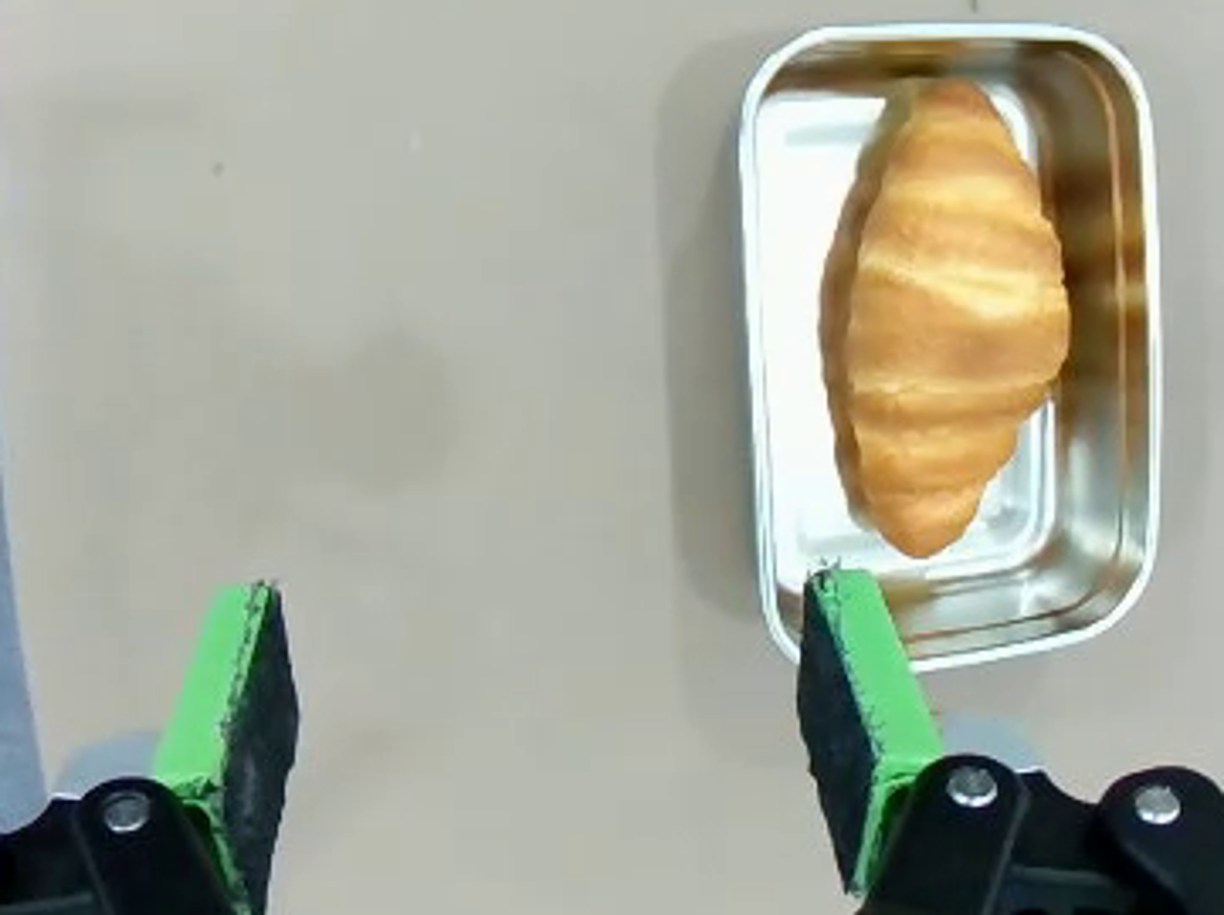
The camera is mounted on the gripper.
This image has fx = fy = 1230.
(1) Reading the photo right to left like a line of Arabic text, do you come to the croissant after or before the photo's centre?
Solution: Before
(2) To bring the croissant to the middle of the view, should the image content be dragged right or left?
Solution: Left
